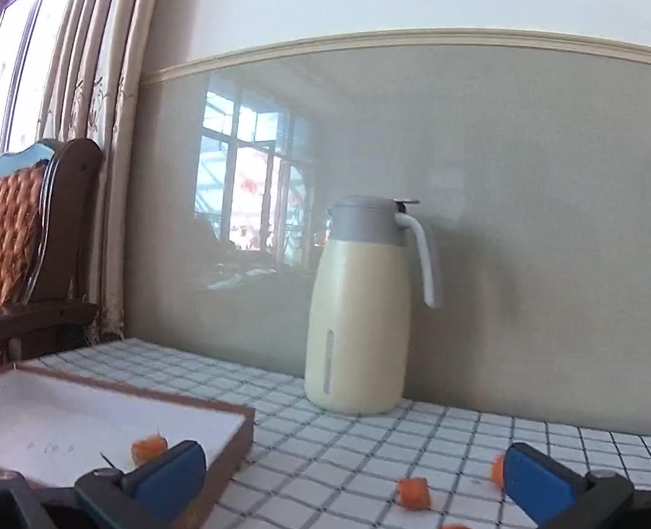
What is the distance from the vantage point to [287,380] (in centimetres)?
69.3

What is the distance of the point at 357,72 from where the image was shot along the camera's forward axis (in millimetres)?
725

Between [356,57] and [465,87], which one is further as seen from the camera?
[356,57]

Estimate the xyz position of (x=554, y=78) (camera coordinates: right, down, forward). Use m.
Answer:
(0.332, -0.292, 0.593)

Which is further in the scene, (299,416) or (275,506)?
(299,416)

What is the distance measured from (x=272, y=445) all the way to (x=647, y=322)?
52.9 cm

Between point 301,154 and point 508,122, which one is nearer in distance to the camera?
point 508,122

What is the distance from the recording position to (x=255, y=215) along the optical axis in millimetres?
799

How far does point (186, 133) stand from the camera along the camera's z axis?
874mm

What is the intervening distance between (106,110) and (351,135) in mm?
554

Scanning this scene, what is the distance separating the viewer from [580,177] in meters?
0.58

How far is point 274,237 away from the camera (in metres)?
0.78

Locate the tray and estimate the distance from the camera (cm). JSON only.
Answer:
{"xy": [237, 436], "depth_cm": 38.5}

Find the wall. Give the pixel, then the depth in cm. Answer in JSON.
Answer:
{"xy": [512, 318], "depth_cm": 61.7}

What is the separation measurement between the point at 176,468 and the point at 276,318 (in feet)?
2.21

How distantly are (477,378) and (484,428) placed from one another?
10.7 centimetres

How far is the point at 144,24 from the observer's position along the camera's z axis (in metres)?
0.88

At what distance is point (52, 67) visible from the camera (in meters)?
0.95

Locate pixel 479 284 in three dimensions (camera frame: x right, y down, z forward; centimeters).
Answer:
(22.0, 2.6, 63.9)
